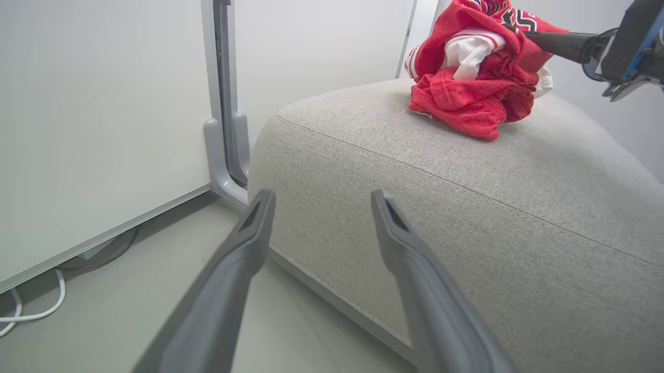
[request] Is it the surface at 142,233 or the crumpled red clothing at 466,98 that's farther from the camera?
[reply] the surface at 142,233
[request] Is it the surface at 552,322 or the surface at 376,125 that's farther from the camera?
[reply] the surface at 376,125
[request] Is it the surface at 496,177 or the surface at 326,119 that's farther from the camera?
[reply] the surface at 326,119
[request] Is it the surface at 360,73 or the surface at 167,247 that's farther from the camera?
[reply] the surface at 360,73
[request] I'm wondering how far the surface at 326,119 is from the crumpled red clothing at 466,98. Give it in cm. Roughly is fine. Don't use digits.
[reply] seventeen centimetres
